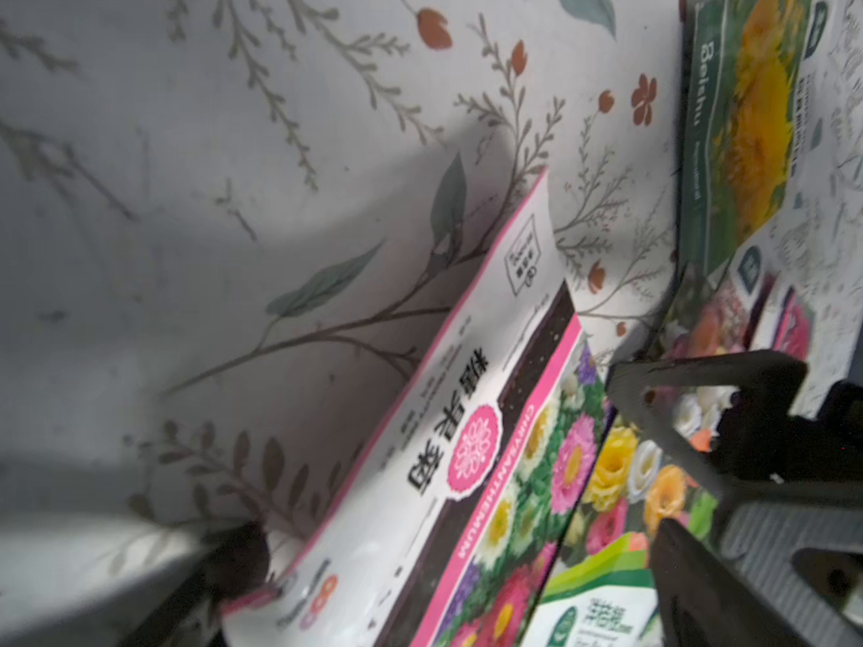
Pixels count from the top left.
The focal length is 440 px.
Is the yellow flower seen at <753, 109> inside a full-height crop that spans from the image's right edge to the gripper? yes
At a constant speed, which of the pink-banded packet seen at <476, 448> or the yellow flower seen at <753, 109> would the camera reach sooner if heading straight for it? the pink-banded packet
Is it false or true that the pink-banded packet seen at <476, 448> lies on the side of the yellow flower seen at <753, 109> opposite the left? false
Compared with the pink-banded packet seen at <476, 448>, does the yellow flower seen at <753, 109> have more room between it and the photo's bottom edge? yes
